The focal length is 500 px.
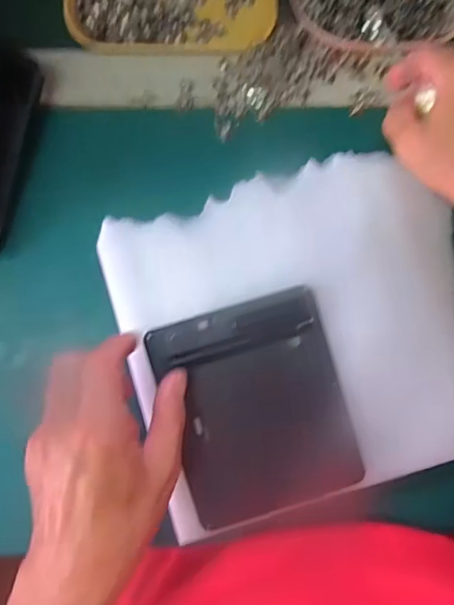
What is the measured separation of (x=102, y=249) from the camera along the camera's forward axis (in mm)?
342

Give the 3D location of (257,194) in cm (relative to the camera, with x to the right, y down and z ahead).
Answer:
(2.3, -7.5, 34.7)

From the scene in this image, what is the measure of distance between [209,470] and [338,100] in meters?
0.29

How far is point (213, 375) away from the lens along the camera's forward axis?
401mm

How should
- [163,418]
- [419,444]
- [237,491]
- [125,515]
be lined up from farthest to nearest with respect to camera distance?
[237,491], [419,444], [163,418], [125,515]

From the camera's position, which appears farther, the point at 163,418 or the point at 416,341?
the point at 416,341

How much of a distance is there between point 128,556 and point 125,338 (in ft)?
0.38

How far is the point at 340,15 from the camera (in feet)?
1.13

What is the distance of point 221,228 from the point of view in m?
0.34

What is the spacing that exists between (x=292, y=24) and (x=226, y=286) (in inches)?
7.42

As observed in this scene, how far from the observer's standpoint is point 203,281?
0.34m

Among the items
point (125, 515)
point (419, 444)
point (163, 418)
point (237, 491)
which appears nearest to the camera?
point (125, 515)

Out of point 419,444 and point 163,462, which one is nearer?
point 163,462

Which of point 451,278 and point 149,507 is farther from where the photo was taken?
point 451,278

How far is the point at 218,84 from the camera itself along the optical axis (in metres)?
0.36

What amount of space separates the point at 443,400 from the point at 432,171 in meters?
0.15

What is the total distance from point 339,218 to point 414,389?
12.8 cm

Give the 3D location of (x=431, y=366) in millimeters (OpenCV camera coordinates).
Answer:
(141, 44, 336)

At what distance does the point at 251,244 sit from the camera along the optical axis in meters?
0.35

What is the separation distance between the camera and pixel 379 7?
1.137 feet

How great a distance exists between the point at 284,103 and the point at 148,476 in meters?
0.26

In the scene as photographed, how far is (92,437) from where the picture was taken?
0.25m

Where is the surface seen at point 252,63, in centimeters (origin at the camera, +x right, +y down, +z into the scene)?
(1.9, -16.7, 35.2)
